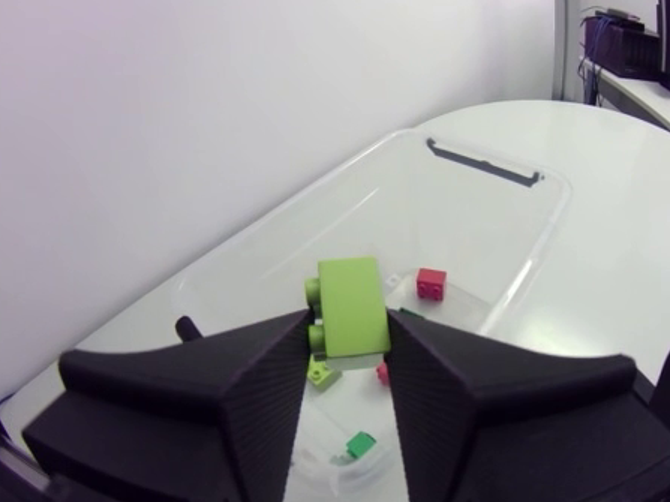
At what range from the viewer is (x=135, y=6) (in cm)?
29.1

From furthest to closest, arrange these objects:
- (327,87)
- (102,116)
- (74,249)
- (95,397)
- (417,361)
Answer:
(327,87), (74,249), (102,116), (417,361), (95,397)

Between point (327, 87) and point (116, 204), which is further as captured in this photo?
point (327, 87)

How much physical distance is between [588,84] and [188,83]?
4.733 ft

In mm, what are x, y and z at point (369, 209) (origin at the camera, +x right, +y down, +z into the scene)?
(34, -41, 330)

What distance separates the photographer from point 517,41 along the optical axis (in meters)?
0.835

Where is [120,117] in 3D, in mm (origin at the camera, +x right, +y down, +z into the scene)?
(-287, -170, 361)

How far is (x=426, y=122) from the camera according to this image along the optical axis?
0.720 meters

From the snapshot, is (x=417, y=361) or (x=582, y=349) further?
(x=582, y=349)

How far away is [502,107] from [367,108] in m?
0.374

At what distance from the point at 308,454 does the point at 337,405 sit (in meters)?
0.061

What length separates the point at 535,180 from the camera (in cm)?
25.0

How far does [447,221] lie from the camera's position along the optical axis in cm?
35.7

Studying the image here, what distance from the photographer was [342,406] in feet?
1.043

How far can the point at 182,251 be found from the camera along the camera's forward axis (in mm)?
519

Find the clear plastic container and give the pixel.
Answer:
(511,228)

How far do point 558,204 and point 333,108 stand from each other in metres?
0.465

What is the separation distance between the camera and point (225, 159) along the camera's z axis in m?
0.496
